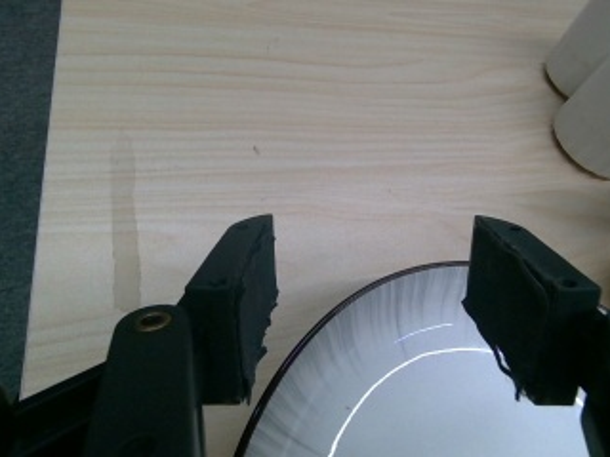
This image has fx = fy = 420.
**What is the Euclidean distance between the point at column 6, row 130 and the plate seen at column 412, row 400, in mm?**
around 1038 mm

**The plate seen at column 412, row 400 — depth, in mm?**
around 154 mm

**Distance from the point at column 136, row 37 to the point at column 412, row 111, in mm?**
around 161 mm

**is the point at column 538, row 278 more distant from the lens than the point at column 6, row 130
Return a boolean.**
false

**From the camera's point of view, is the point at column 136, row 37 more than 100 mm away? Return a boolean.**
true

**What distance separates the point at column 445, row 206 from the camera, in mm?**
around 213 mm

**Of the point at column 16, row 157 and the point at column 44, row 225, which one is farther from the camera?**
the point at column 16, row 157

